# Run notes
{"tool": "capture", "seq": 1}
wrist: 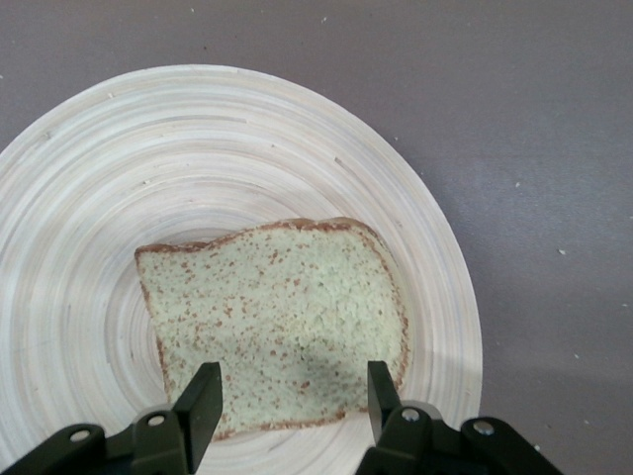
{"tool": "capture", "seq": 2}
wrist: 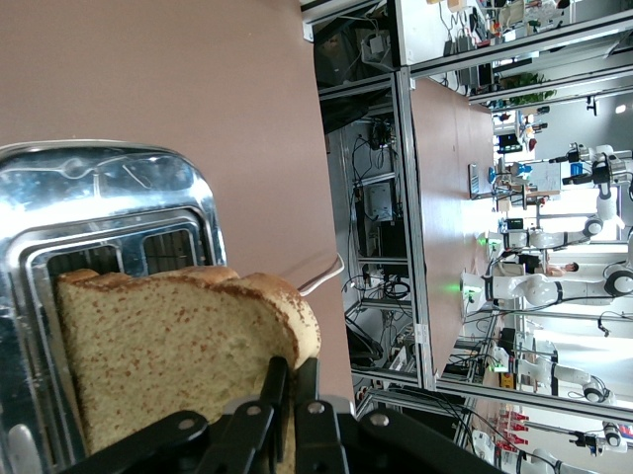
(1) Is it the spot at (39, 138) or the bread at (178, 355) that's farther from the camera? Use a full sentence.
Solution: Comparing the bread at (178, 355) and the spot at (39, 138), the more distant object is the spot at (39, 138).
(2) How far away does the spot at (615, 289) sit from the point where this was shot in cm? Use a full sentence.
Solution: The distance between the lens and the spot at (615, 289) is 157.4 centimetres.
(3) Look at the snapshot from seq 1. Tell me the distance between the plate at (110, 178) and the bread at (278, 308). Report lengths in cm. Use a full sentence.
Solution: From the plate at (110, 178) to the bread at (278, 308) it is 11.7 centimetres.
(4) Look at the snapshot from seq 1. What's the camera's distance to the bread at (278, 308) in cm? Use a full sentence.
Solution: In camera coordinates, the bread at (278, 308) has a depth of 20.0 centimetres.
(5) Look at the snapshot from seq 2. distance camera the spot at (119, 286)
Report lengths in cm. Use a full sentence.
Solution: The spot at (119, 286) is at a depth of 17.1 centimetres.
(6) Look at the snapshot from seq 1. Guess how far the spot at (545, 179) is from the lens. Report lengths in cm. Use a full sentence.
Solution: Relative to the camera, the spot at (545, 179) sits at a depth of 21.4 centimetres.
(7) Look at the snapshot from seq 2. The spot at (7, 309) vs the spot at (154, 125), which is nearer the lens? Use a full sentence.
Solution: Of the spot at (7, 309) and the spot at (154, 125), the lower depth value goes to the spot at (7, 309).
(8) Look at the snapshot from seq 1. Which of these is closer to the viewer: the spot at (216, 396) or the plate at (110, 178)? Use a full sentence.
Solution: Out of the spot at (216, 396) and the plate at (110, 178), closest to the camera is the spot at (216, 396).
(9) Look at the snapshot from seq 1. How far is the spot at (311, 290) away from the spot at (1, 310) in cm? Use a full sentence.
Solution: Taking depth into account, the spot at (311, 290) and the spot at (1, 310) are 18.2 centimetres apart.
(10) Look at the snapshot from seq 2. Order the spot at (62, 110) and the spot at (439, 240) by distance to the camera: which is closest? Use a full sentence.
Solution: In the comparison between the spot at (62, 110) and the spot at (439, 240), the closer to the camera is the spot at (62, 110).
